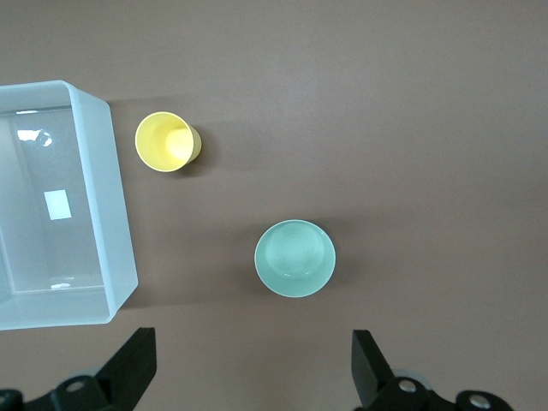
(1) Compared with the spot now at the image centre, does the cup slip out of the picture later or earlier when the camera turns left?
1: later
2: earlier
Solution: 1
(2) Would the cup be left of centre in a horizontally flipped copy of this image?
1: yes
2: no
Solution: 2
